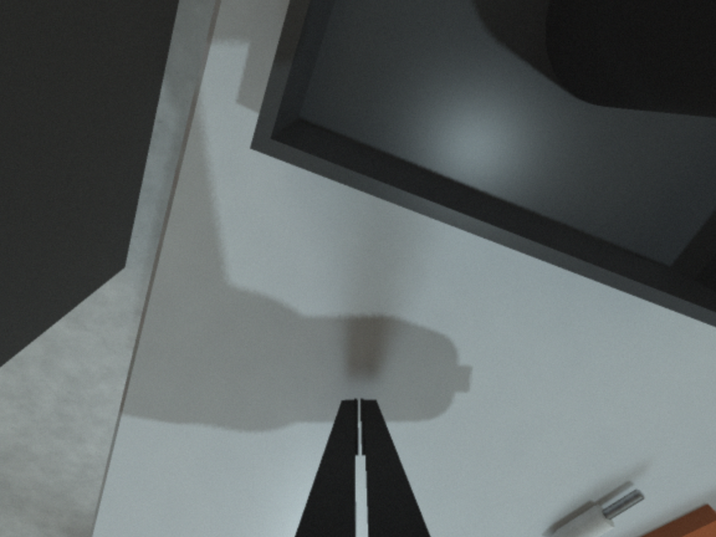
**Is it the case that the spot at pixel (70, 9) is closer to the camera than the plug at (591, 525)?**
no

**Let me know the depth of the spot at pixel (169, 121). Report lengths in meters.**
0.795 meters

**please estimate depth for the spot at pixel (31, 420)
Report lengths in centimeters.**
114.4 centimeters

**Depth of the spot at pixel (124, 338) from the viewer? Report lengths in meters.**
1.022 meters

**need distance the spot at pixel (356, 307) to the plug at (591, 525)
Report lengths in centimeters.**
14.2 centimeters

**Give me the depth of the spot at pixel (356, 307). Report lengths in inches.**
5.2 inches

